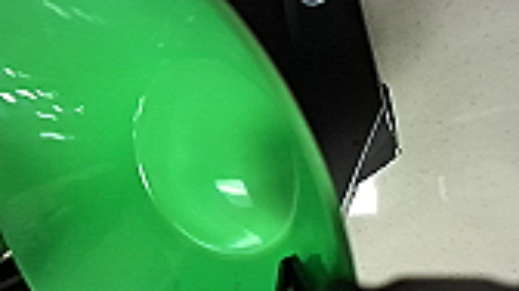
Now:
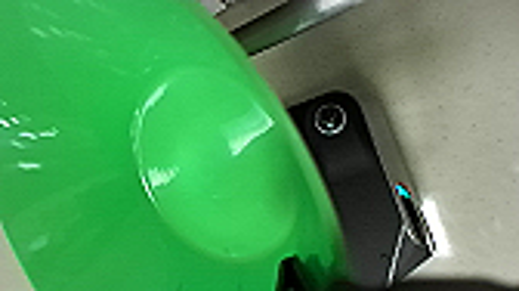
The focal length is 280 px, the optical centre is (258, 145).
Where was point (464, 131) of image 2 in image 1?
[439, 52]
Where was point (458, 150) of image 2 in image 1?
[430, 71]
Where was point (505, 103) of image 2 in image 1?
[483, 25]
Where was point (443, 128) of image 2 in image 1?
[419, 47]
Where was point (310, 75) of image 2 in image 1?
out of view
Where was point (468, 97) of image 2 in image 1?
[449, 15]
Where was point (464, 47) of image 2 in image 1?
out of view
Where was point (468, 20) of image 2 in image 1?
out of view
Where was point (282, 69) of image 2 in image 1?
out of view
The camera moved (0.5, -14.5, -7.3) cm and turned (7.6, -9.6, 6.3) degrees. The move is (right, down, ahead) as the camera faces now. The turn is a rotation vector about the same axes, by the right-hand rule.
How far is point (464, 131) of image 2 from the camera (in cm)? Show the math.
Match in image 1: (439, 52)
Lens distortion: small
Without the rotation = (439, 52) rotated by (-7.6, 9.6, -6.3) degrees = (493, 59)
Parallax in y = 59 - 131 = -72 px
Pixels from centre = 59 - 145 = -86 px
Depth = (focal length * move down - pixels from centre * move ahead) / parallax = (280 * (-14.5) - (-86) * (-7.3)) / (-72) = (-4060 - 627.8) / (-72) = -4687.8 / (-72) = 65.1 cm
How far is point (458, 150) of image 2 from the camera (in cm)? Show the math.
Match in image 1: (430, 71)
Lens distortion: small
Without the rotation = (430, 71) rotated by (-7.6, 9.6, -6.3) degrees = (487, 80)
Parallax in y = 80 - 150 = -70 px
Pixels from centre = 80 - 145 = -65 px
Depth = (focal length * move down - pixels from centre * move ahead) / parallax = (280 * (-14.5) - (-65) * (-7.3)) / (-70) = (-4060 - 474.5) / (-70) = -4534.5 / (-70) = 64.8 cm
